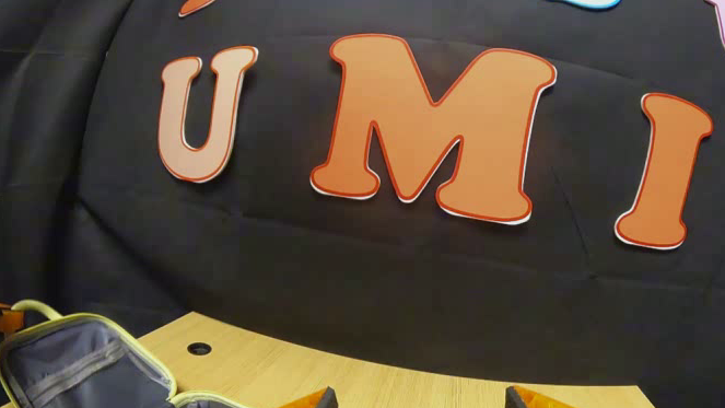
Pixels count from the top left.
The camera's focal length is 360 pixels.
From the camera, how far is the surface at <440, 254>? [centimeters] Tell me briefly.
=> The camera is separated from the surface at <440, 254> by 54.5 cm.
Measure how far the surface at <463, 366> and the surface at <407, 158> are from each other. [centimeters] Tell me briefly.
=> The surface at <407, 158> lies at a distance from the surface at <463, 366> of about 45.8 cm.
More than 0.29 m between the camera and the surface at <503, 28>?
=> yes
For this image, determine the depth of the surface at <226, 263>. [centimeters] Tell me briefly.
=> The distance between the lens and the surface at <226, 263> is 68.2 cm.
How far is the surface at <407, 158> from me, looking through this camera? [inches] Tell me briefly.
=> Seen from the camera, the surface at <407, 158> lies at a depth of 20.9 in.
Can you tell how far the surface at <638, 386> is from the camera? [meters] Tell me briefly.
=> Measured from the camera, the surface at <638, 386> is 0.476 m away.
